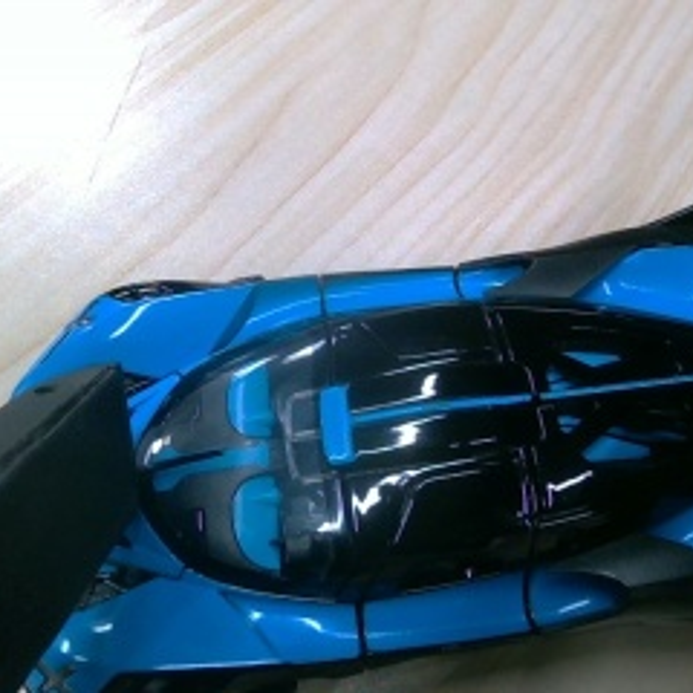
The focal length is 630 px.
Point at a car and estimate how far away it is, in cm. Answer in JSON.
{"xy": [437, 437], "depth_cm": 8.7}
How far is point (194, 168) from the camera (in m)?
0.151
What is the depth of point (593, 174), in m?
0.153
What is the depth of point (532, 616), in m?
0.089
